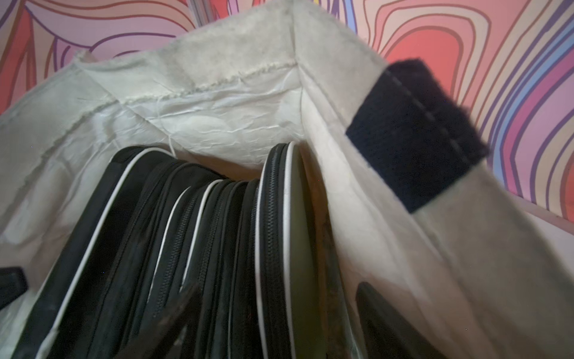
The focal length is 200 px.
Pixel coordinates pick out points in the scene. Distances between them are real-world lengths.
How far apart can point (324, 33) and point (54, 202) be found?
0.198 m

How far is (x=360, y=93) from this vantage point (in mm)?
80

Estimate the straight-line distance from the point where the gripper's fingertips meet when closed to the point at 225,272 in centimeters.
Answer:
3.6

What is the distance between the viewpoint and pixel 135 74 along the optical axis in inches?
4.95

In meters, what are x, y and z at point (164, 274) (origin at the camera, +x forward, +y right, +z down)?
(0.122, -0.068, 0.054)

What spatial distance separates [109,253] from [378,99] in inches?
6.83

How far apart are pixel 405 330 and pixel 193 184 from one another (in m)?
0.151

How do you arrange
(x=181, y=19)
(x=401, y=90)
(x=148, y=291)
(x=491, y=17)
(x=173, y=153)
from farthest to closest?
(x=181, y=19), (x=491, y=17), (x=173, y=153), (x=148, y=291), (x=401, y=90)

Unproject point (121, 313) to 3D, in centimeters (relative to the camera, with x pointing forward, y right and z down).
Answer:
(11.5, -8.9, 7.2)

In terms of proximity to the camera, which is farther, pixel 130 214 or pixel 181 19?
pixel 181 19

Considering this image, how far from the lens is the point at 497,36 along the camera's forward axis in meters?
0.229

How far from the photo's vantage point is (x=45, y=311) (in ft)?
0.368

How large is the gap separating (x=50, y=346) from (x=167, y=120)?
0.144m

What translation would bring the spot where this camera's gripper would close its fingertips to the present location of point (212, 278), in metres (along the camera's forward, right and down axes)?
(0.019, -0.037, 0.002)

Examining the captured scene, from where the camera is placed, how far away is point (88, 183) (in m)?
0.156

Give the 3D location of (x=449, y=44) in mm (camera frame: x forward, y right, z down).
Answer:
(258, 222, -161)

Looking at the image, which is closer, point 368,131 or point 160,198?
point 368,131

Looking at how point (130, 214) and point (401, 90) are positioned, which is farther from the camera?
point (130, 214)

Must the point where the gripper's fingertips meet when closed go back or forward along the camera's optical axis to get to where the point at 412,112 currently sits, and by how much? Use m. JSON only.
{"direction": "back", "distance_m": 0.030}

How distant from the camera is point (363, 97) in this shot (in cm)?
7.9

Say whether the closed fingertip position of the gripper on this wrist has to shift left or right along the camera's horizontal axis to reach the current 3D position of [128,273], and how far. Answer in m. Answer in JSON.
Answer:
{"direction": "left", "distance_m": 0.092}

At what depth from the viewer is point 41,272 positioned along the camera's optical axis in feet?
0.445

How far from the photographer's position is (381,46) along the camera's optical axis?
305 mm

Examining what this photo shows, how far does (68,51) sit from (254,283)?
45.4cm

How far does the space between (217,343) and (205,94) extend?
0.137 meters

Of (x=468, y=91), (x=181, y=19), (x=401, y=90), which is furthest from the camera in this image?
(x=181, y=19)

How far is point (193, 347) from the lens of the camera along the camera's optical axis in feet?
0.278
